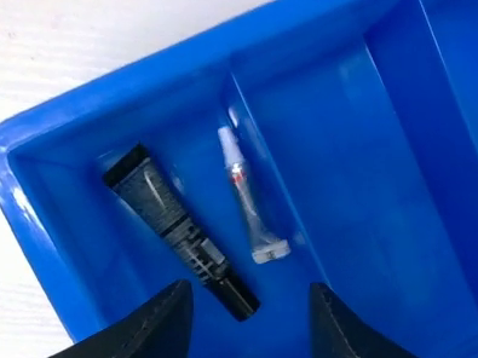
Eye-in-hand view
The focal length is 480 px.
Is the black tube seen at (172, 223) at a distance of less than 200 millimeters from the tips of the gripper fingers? yes
